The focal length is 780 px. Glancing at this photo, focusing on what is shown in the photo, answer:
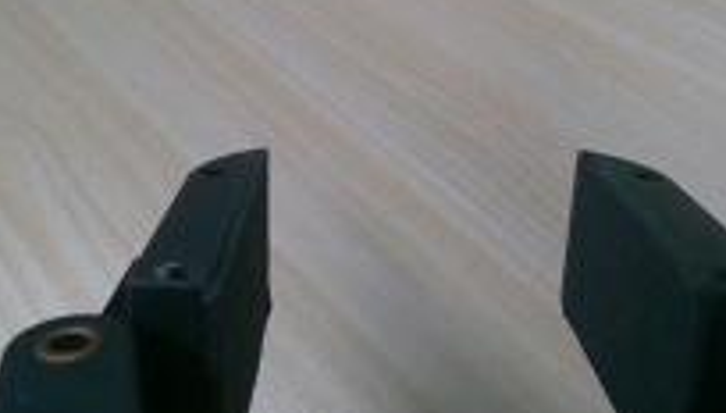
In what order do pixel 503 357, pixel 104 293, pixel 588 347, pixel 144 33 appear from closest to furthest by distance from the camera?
pixel 588 347
pixel 503 357
pixel 104 293
pixel 144 33

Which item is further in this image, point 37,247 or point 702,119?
point 37,247

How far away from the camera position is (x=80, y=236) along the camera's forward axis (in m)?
0.174

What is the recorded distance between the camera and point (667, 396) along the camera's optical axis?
7.7 centimetres

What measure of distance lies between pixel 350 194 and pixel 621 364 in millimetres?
84

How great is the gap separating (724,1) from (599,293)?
10.1 cm

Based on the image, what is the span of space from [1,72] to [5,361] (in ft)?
0.539

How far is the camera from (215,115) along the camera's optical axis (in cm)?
18.1

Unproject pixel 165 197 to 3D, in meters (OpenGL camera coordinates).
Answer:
(-0.044, 0.002, -0.173)

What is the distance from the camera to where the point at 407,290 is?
0.491 ft

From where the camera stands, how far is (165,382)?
7.2cm

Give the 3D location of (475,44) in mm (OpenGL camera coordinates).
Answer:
(25, 37, -173)

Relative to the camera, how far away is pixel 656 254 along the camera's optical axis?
78mm

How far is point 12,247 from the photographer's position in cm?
17.7

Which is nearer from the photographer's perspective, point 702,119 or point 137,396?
point 137,396

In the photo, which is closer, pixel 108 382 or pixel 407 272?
pixel 108 382

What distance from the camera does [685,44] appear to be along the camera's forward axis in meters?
0.161

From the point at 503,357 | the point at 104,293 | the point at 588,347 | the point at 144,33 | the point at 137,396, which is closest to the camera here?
the point at 137,396

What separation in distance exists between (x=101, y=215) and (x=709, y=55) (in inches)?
5.34

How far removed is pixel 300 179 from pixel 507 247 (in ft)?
0.153

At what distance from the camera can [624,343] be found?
8.7cm

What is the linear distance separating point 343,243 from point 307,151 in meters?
0.025

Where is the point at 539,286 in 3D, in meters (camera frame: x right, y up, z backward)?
(0.032, -0.014, -0.144)
